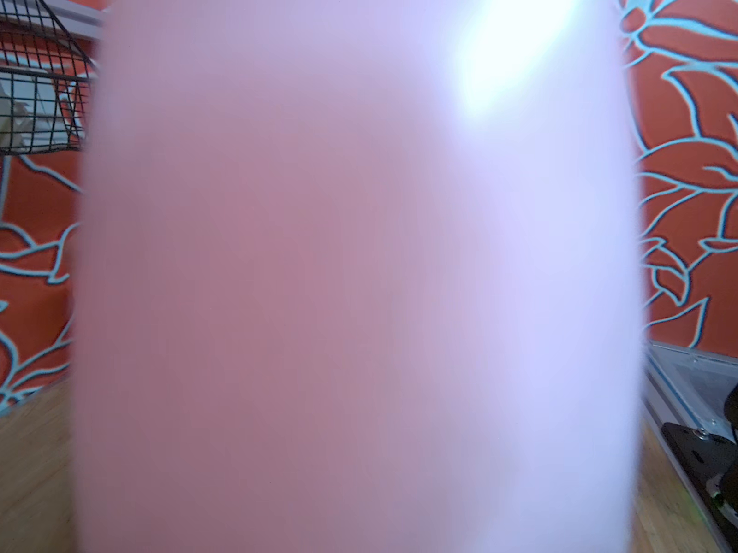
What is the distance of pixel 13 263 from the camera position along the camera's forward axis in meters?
0.347

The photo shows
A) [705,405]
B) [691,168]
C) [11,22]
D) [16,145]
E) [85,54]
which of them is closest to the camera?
[16,145]

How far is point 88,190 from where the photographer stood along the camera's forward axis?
0.068m

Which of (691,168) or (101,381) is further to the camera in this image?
(691,168)

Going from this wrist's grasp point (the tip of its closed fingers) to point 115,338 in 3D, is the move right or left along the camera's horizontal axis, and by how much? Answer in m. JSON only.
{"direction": "left", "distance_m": 0.054}

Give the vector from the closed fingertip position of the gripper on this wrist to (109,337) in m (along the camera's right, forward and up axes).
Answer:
(-0.056, -0.029, 0.035)

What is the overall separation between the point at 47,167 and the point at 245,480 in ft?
1.598

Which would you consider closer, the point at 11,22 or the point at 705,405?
the point at 11,22

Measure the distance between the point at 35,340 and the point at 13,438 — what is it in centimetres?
11.5

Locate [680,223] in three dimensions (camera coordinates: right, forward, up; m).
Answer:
(0.494, 0.498, 0.079)

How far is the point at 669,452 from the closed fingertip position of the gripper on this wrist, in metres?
0.460

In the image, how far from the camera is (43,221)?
1.198ft

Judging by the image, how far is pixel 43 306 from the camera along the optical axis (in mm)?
380

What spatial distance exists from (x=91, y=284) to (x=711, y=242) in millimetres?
740

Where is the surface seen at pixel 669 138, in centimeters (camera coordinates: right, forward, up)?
(44.5, 46.2, 19.4)

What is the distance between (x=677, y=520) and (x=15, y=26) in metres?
0.776

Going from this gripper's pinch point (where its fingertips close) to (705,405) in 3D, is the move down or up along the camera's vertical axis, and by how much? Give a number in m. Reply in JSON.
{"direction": "down", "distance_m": 0.117}

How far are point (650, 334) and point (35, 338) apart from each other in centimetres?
94.3

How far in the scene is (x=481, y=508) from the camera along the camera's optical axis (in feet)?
0.217

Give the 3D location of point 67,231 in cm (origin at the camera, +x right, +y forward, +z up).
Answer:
(-39.1, 39.0, 5.6)

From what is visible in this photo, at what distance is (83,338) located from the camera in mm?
70

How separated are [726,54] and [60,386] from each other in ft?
3.101

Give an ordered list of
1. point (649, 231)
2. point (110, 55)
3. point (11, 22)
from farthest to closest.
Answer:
point (649, 231)
point (11, 22)
point (110, 55)

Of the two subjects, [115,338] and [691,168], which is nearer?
[115,338]

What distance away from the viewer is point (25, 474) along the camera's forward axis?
285 mm

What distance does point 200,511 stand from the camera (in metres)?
0.067

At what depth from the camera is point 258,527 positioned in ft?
0.269
